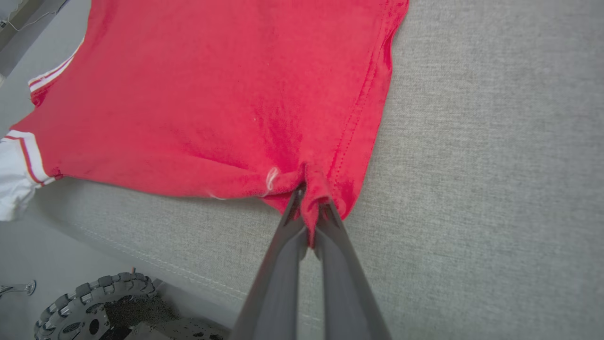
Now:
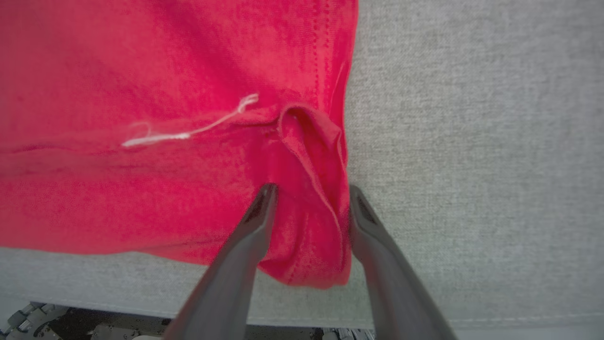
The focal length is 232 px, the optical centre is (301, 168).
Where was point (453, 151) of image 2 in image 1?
[558, 209]
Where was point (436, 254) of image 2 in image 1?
[539, 298]
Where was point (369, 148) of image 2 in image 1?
[484, 193]
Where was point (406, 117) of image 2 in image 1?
[517, 175]
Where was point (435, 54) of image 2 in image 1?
[544, 135]
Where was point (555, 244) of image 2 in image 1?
out of view
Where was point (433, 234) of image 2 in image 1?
[537, 279]
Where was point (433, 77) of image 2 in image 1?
[542, 151]
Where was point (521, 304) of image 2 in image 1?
out of view
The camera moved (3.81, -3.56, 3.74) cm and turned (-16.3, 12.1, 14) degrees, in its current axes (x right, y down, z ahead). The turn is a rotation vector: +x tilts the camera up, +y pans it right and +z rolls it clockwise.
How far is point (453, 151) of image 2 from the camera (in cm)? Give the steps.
Same point in image 1: (558, 209)
Lens distortion: too large to triangulate
Depth ≈ 9.4 cm
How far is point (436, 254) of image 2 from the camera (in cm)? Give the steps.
Same point in image 1: (539, 298)
Lens distortion: too large to triangulate
Depth ≈ 9.9 cm
